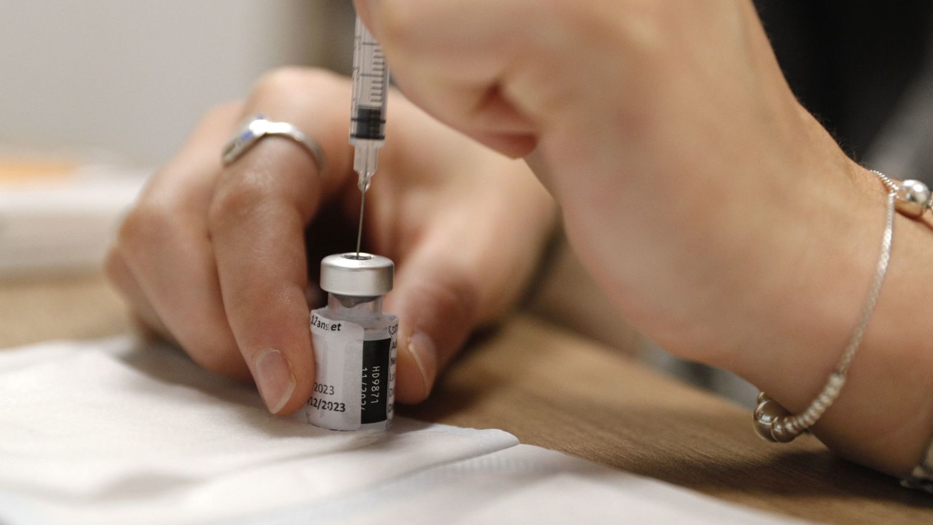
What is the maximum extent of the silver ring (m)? About 0.02m.
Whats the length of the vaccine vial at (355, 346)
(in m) About 0.03m.
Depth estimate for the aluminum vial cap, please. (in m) About 0.22m.
